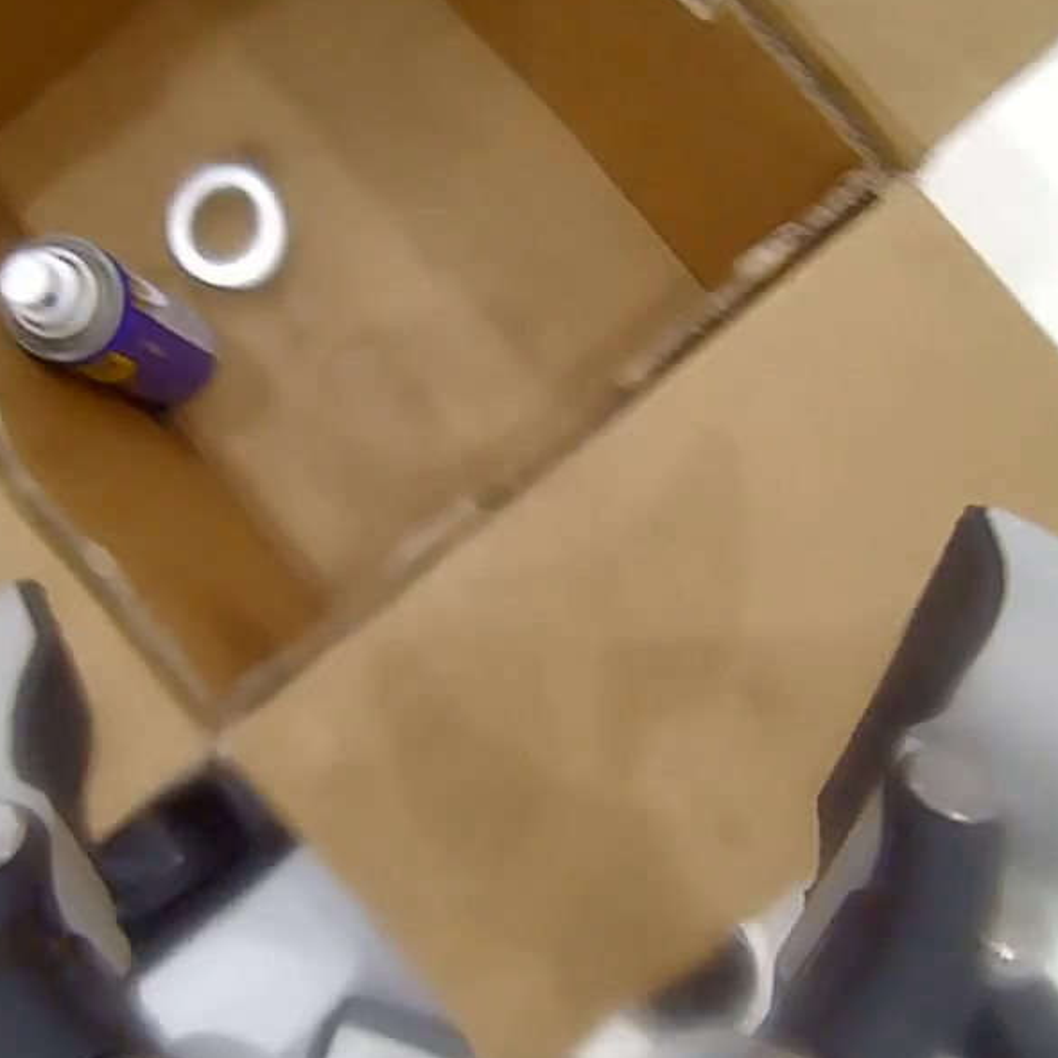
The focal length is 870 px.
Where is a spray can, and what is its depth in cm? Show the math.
Position in the image: (69, 300)
Edge pixels: (78, 372), (129, 271)
Apparent size = √((129 - 78)² + (372 - 271)²) = 113 px
Actual size ≈ 3.9 cm
Depth = focal length × actual size / apparent size = 870 × 3.9 / 113 = 30.0 cm
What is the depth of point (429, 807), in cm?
21.5
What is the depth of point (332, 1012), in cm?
37.7
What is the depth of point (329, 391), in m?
0.381
